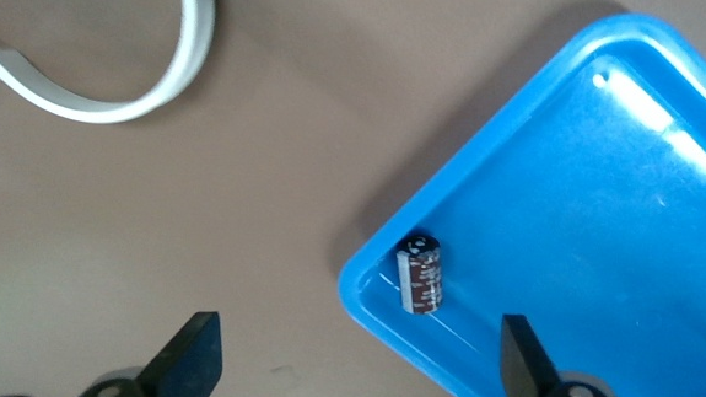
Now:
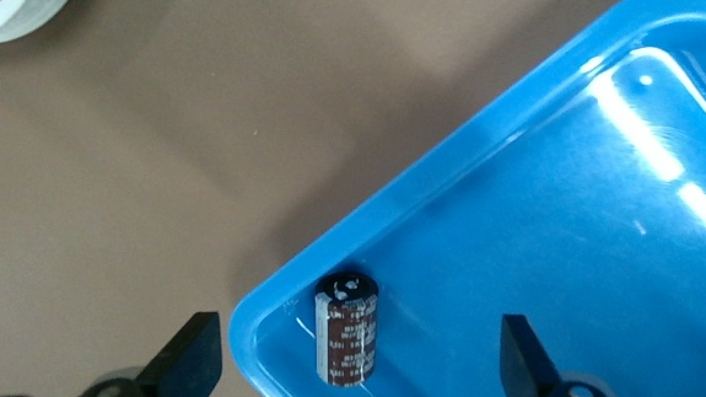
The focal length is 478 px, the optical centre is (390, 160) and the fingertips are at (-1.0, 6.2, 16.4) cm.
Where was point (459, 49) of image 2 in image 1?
[475, 71]
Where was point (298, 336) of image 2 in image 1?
[384, 285]
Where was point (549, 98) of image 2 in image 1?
[542, 100]
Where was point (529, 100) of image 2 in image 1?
[529, 102]
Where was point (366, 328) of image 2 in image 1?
[435, 271]
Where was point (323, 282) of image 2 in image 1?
[400, 244]
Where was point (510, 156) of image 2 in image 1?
[519, 138]
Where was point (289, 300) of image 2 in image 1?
[379, 259]
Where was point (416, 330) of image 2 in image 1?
[469, 269]
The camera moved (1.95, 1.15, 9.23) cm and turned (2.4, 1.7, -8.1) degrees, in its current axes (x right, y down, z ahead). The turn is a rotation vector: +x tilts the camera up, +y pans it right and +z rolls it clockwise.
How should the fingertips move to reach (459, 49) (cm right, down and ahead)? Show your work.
Match in image 1: (475, 71)
Lens distortion: small
With the camera's turn undone = (475, 71) rotated by (-2.4, -1.7, 8.1) degrees = (470, 104)
Parallax in y = 104 - 49 = 55 px
Pixels from centre = 104 - 160 = -56 px
Depth = (focal length * move down - pixels from centre * move ahead) / parallax = (478 * 1.15 - (-56) * 9.23) / 55 = (549.7 - (-516.88)) / 55 = 1066.58 / 55 = 19.4 cm
Right of the camera = (x - centre x) * depth / focal length = (459 - 390) * 19.4 / 478 = 2.8 cm
Down from the camera = (y - centre y) * depth / focal length = (49 - 160) * 19.4 / 478 = -4.5 cm
From the fingertips = (right, down, depth) - fingertips = (2.8, -4.5, 19.4) - (-1.0, 6.2, 16.4) = (3.8, -10.7, 3.0) cm
Would the fingertips close on that exact spot? no
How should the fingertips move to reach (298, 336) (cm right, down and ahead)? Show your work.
Match in image 1: (384, 285)
Lens distortion: small
With the camera's turn undone = (384, 285) rotated by (-2.4, -1.7, 8.1) degrees = (350, 304)
Parallax in x = 350 - 298 = 52 px
Pixels from centre = 350 - 390 = -40 px
Depth = (focal length * move right - pixels from centre * move ahead) / parallax = (478 * 1.95 - (-40) * 9.23) / 52 = (932.1 - (-369.2)) / 52 = 1301.3 / 52 = 25.0 cm
Right of the camera = (x - centre x) * depth / focal length = (298 - 390) * 25.0 / 478 = -4.8 cm
Down from the camera = (y - centre y) * depth / focal length = (336 - 160) * 25.0 / 478 = 9.2 cm
From the fingertips = (right, down, depth) - fingertips = (-4.8, 9.2, 25.0) - (-1.0, 6.2, 16.4) = (-3.8, 3.0, 8.6) cm
Would the fingertips close on that exact spot? no
